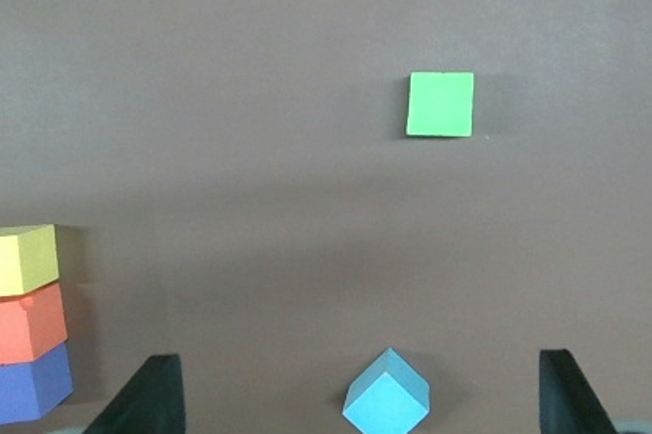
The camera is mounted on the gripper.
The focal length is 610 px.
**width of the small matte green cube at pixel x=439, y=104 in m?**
0.061 m

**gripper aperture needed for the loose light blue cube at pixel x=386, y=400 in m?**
0.081 m

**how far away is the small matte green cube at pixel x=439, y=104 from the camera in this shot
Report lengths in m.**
0.561 m

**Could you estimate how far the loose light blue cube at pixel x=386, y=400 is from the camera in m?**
0.581 m

